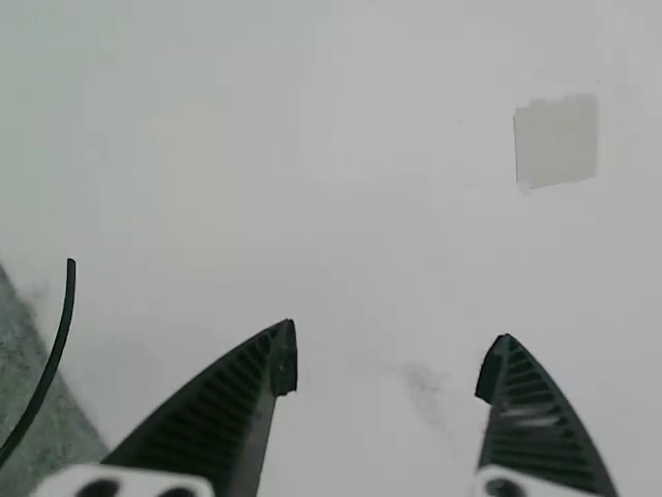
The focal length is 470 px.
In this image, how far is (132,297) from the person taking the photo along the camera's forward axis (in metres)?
0.285

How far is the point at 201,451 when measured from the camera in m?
0.082

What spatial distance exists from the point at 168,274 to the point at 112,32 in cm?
13.7

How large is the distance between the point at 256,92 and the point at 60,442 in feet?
0.759

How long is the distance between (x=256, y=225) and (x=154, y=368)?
4.35 inches

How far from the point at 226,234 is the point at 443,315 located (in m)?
0.144

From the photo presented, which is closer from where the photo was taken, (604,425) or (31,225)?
(31,225)

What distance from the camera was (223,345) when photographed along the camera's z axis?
29.3 centimetres

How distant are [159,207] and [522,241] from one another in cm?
22.0

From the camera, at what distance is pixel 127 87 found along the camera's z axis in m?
0.257

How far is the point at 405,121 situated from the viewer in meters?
0.276

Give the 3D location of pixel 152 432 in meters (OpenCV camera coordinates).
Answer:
(-0.033, 0.032, 0.082)

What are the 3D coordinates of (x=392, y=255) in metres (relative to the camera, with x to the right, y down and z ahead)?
(0.032, 0.004, 0.291)

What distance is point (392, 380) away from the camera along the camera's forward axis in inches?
12.00

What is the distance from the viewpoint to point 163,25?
0.253 m

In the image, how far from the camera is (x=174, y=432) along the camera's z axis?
0.271 ft

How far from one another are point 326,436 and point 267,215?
15.0 cm

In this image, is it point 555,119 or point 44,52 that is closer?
point 44,52

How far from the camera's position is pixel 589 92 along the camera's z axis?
0.278 metres

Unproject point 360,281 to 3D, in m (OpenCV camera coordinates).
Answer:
(0.012, 0.020, 0.294)
